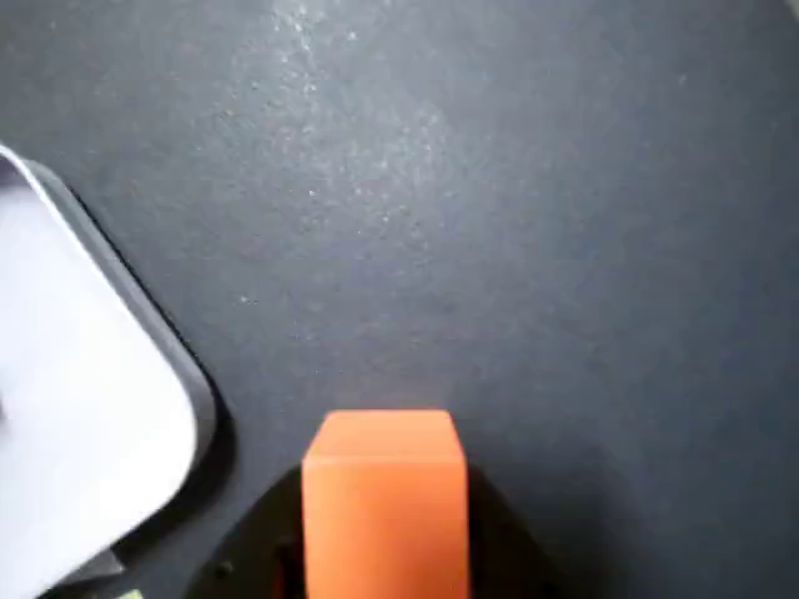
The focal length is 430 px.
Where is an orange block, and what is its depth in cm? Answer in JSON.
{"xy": [386, 502], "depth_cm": 8.1}
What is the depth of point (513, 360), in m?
0.111
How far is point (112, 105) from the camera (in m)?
0.105
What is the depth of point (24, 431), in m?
0.113
